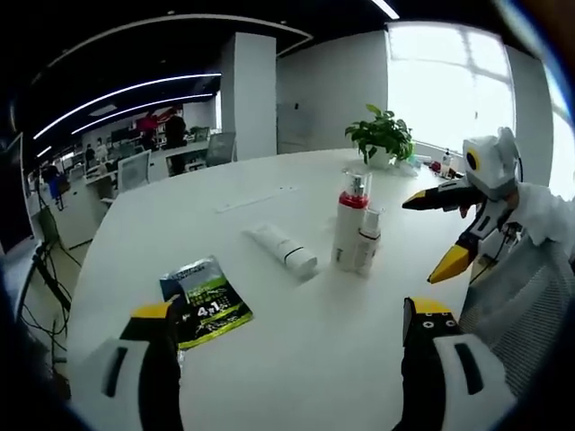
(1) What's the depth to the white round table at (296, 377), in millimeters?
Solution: ~152 mm
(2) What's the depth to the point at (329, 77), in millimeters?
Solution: ~2397 mm
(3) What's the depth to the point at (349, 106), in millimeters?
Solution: ~2349 mm
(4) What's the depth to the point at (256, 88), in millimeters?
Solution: ~2397 mm
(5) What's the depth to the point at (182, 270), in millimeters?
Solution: ~292 mm
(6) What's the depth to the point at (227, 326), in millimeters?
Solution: ~209 mm
